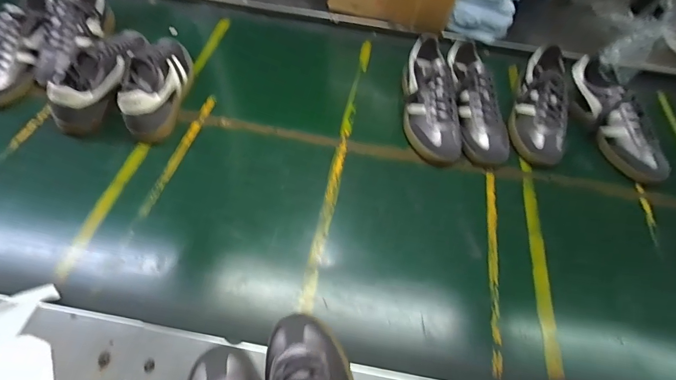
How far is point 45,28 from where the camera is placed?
758 mm

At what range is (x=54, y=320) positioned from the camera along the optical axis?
47.5 centimetres

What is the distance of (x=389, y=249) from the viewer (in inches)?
23.87

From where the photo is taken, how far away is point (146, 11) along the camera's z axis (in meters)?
0.982

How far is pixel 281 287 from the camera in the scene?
0.556m

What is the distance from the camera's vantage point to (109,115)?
0.715 metres

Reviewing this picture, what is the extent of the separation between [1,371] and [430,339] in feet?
1.698

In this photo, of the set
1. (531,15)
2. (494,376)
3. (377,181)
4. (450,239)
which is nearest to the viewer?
(494,376)

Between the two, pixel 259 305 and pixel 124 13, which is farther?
pixel 124 13

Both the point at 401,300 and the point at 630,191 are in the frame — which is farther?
the point at 630,191

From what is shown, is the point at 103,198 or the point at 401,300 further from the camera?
the point at 103,198

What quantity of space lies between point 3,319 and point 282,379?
14.47 inches

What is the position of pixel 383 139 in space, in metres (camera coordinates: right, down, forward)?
(0.122, -0.136, 1.021)

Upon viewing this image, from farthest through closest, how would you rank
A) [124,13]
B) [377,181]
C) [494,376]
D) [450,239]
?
[124,13] → [377,181] → [450,239] → [494,376]

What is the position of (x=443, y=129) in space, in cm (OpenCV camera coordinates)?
(19.5, -11.3, 70.6)

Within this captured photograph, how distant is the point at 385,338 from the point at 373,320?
2.9 centimetres

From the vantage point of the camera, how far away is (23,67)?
746 mm

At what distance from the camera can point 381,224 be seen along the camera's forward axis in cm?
63.3

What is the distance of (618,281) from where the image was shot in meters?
1.166

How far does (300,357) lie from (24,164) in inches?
24.01

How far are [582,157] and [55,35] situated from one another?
1120mm

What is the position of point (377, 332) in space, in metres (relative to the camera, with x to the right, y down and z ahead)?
(0.055, 0.195, 0.516)

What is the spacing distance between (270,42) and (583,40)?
2.493 feet
